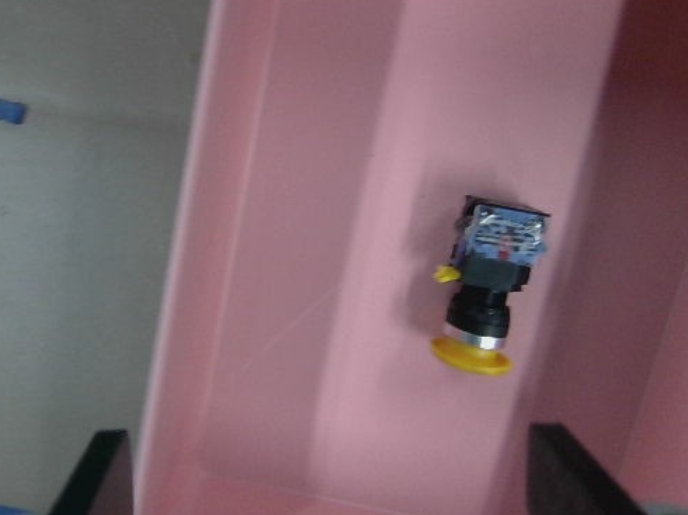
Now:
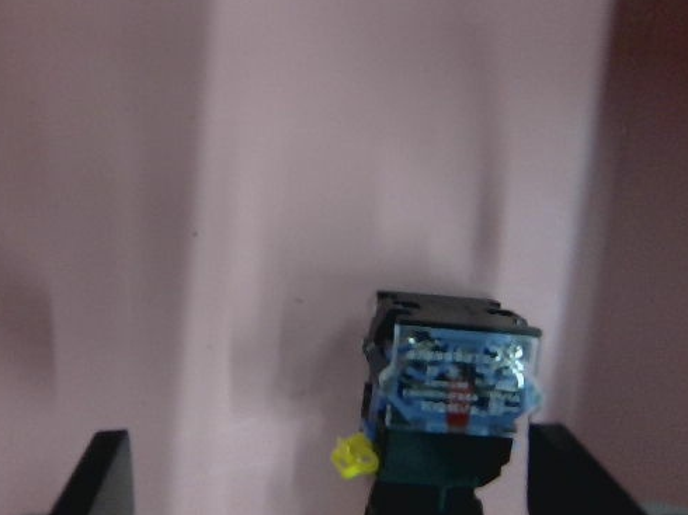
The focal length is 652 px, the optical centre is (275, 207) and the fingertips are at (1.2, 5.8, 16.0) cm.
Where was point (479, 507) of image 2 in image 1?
[508, 309]
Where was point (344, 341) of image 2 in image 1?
[444, 221]
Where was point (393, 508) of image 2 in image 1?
[465, 300]
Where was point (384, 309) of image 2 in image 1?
[470, 201]
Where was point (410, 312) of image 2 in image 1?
[485, 200]
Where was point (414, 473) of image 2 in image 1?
[479, 279]
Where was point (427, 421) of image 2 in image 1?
[488, 254]
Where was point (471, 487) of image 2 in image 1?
[506, 292]
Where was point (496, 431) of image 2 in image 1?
[522, 263]
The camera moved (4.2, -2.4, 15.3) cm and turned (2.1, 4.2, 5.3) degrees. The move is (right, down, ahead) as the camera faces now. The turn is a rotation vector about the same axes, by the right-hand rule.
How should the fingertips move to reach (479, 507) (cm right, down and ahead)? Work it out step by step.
Match in image 1: (508, 309)
Lens distortion: small
Without the rotation = (508, 309) rotated by (-2.1, -4.2, -5.3) degrees = (466, 311)
Shift in y = 311 - 507 = -196 px
Pixels from centre = 311 - 207 = 104 px
Depth = (focal length · move down - pixels from centre · move ahead) / shift = (652 · (-2.4) - 104 · 15.3) / (-196) = (-1564.8 - 1591.2) / (-196) = -3156 / (-196) = 16.1 cm
Right of the camera = (x - centre x) · depth / focal length = (479 - 275) · 16.1 / 652 = 5.0 cm
Down from the camera = (y - centre y) · depth / focal length = (507 - 207) · 16.1 / 652 = 7.4 cm
Offset = (right, down, depth) - fingertips = (5.0, 7.4, 16.1) - (1.2, 5.8, 16.0) = (3.8, 1.6, 0.1) cm
Between the fingers? maybe
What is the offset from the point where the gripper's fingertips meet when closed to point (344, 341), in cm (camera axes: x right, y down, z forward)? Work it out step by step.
Match in image 1: (444, 221)
Lens distortion: small
Without the rotation = (444, 221) rotated by (-2.1, -4.2, -5.3) degrees = (396, 231)
Shift in y = 231 - 341 = -110 px
Pixels from centre = 231 - 207 = 24 px
Depth = (focal length · move down - pixels from centre · move ahead) / shift = (652 · (-2.4) - 24 · 15.3) / (-110) = (-1564.8 - 367.2) / (-110) = -1932 / (-110) = 17.6 cm
Right of the camera = (x - centre x) · depth / focal length = (344 - 275) · 17.6 / 652 = 1.9 cm
Down from the camera = (y - centre y) · depth / focal length = (341 - 207) · 17.6 / 652 = 3.6 cm
Offset = (right, down, depth) - fingertips = (1.9, 3.6, 17.6) - (1.2, 5.8, 16.0) = (0.7, -2.2, 1.6) cm
Between the fingers? no
